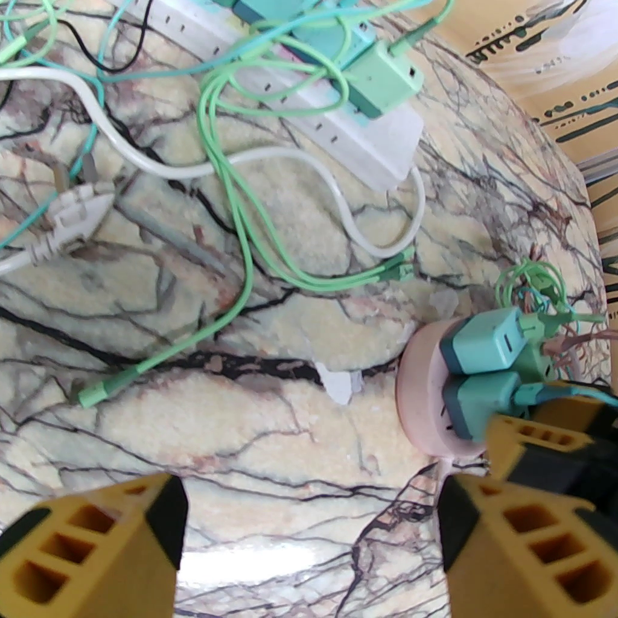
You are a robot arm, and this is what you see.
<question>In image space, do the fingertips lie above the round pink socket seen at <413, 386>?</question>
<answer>no</answer>
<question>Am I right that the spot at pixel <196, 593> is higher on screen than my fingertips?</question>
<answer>no</answer>
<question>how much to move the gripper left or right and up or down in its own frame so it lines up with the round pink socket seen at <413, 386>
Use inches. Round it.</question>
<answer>3 in to the right / 3 in down</answer>
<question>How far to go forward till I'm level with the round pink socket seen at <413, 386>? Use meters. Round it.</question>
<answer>roughly 0.13 m</answer>
